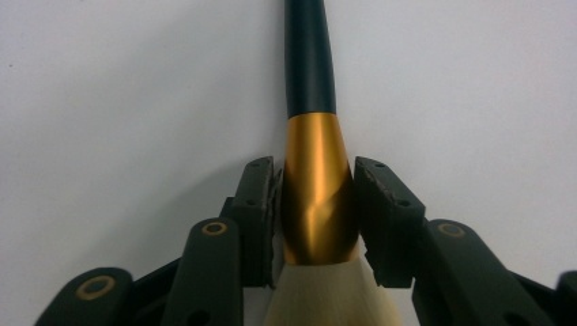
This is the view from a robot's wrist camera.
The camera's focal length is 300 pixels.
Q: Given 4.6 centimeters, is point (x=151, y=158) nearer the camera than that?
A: No
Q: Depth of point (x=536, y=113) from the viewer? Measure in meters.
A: Around 0.122 meters
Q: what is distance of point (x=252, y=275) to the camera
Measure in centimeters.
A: Around 6.9 centimeters
